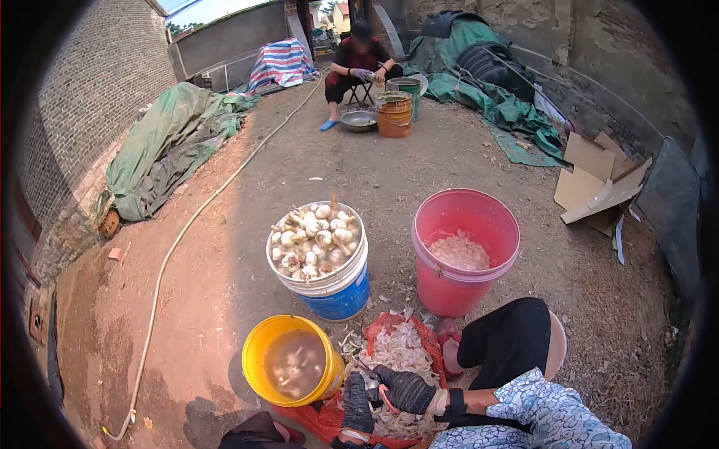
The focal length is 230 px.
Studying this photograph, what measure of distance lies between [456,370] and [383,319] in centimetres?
32.0

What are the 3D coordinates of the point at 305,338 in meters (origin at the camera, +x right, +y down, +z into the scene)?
(-0.186, 0.347, 0.656)

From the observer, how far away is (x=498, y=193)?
1184 mm

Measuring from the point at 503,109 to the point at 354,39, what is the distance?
1485 millimetres

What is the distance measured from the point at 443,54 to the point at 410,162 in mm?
2454

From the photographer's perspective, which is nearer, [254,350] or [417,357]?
[254,350]

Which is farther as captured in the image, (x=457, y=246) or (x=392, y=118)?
(x=392, y=118)

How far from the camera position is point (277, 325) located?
595 millimetres

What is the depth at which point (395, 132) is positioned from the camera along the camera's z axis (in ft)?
5.56

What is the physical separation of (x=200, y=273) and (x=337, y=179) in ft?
3.39

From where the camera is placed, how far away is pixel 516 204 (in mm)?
1104

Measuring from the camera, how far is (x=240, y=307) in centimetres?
91.2

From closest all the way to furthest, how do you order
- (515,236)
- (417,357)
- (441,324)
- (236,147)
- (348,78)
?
(515,236)
(417,357)
(441,324)
(348,78)
(236,147)

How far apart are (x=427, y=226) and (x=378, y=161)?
925mm

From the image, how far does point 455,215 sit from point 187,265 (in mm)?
1519

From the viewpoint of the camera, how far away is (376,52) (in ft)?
5.85

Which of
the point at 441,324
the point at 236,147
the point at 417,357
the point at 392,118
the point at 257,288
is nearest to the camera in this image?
the point at 417,357

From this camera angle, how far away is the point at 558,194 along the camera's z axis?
3.513ft

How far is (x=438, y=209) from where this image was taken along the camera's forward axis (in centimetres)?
71.5

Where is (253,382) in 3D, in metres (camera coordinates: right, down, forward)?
(-0.309, 0.426, 0.484)

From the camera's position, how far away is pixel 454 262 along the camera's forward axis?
2.476 ft

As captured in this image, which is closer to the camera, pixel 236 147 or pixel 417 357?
pixel 417 357

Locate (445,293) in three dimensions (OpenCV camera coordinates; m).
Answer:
(0.235, 0.187, 0.621)
